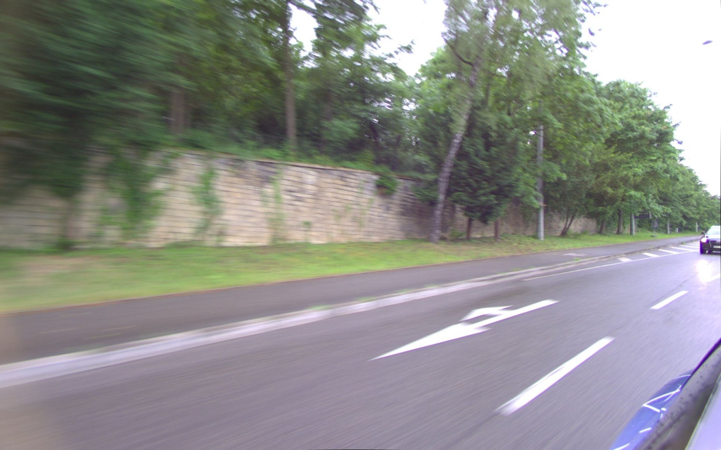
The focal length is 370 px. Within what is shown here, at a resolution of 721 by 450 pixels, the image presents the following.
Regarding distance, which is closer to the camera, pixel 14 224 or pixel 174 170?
pixel 14 224

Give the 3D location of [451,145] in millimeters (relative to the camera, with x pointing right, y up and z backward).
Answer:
(4165, 3161, -16192)

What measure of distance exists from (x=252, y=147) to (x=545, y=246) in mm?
16000

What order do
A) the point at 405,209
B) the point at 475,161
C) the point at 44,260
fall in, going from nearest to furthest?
the point at 44,260 < the point at 475,161 < the point at 405,209

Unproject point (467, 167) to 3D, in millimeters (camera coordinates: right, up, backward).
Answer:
(4799, 2215, -15994)

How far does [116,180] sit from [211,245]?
3181 millimetres

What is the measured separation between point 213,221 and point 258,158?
2.70 meters

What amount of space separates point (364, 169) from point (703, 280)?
11.9 meters

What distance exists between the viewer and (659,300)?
7.50 m

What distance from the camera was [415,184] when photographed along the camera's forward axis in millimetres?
17821

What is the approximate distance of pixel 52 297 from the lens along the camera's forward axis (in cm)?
614

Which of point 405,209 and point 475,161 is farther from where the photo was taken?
point 405,209

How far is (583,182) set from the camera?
79.0 feet

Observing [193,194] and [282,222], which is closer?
[193,194]

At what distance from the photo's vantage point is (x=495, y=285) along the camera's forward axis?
907 centimetres

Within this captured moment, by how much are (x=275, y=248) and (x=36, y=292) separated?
281 inches

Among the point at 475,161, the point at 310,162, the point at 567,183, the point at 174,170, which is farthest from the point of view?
the point at 567,183

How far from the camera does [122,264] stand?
8784 millimetres

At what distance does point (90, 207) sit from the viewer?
10013 mm

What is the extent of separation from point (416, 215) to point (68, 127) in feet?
48.1

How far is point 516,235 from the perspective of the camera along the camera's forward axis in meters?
24.8

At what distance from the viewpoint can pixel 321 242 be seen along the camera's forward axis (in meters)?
15.1

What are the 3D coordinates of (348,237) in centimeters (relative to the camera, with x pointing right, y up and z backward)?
(-30, -72, -1620)
